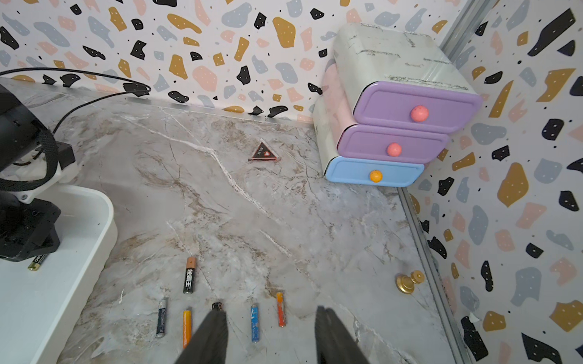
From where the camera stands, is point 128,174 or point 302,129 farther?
point 302,129

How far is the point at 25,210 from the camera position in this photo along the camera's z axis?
280mm

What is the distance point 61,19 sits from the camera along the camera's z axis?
1.526 ft

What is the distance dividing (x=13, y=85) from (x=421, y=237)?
3.107ft

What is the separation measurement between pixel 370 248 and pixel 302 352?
0.206 metres

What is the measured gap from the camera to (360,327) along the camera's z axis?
39.5cm

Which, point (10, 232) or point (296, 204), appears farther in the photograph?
point (296, 204)

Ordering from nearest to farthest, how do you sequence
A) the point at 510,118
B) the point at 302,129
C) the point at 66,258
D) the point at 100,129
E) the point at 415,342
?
1. the point at 66,258
2. the point at 415,342
3. the point at 510,118
4. the point at 100,129
5. the point at 302,129

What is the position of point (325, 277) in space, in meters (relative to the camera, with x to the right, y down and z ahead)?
(0.054, 0.146, 0.427)

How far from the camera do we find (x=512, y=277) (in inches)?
16.11

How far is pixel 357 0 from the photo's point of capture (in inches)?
19.25

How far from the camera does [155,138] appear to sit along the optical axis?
51.5 cm

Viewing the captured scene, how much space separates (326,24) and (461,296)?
54.1 centimetres

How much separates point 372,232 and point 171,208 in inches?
14.71

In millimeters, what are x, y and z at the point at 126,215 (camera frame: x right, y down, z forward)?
(-279, 52, 408)

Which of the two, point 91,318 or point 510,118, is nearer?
point 91,318

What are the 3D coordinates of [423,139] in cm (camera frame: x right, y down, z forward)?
(22.9, -7.0, 46.7)

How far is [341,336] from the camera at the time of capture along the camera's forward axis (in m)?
0.079

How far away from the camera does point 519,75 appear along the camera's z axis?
0.425 meters

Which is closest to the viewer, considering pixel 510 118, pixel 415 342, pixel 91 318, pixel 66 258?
pixel 91 318

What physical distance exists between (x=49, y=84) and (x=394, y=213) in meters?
0.819

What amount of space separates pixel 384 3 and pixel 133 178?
56.4 centimetres

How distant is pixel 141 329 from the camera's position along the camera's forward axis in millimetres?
326
